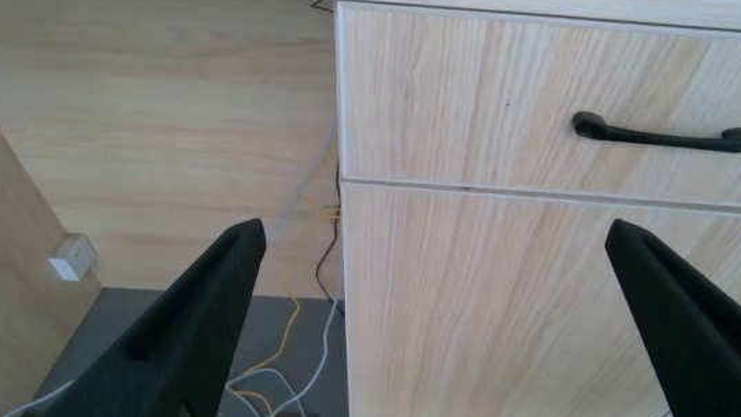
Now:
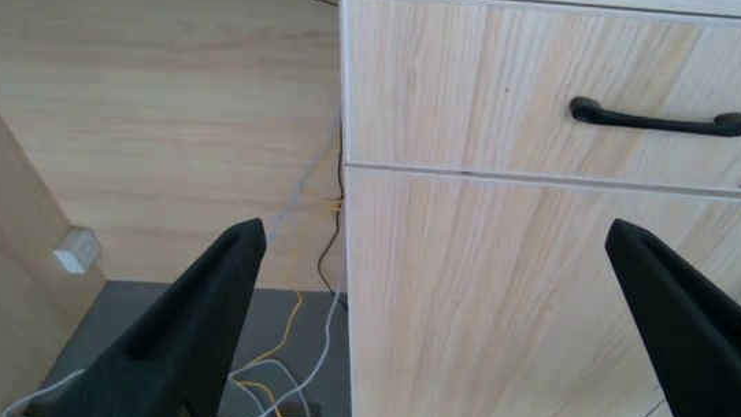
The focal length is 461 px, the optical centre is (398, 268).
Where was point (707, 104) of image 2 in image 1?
[714, 119]
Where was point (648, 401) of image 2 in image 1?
[651, 414]
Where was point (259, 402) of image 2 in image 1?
[256, 412]
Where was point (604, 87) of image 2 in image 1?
[608, 102]
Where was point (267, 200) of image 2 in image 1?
[264, 207]
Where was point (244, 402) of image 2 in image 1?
[241, 412]
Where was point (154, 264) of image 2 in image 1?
[150, 271]
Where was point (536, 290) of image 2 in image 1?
[537, 304]
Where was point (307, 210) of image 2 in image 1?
[305, 217]
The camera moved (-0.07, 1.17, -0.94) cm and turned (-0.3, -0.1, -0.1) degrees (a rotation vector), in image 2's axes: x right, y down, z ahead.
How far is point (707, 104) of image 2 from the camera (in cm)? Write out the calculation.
In image 1: (714, 119)
Lens distortion: too large to triangulate
Estimated depth ≈ 30.6 cm
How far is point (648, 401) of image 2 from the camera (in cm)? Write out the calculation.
In image 1: (651, 414)
Lens distortion: small
With the camera's turn undone = (651, 414) rotated by (0.3, 0.1, 0.1) degrees = (651, 412)
Shift in y = 412 - 401 = 11 px
Pixels from centre = 412 - 268 = 144 px
Depth = (focal length × move down - pixels from centre × move ahead) / shift = (461 × 1.17 - 144 × (-0.94)) / 11 = (539.37 - (-135.36)) / 11 = 674.73 / 11 = 61.3 cm
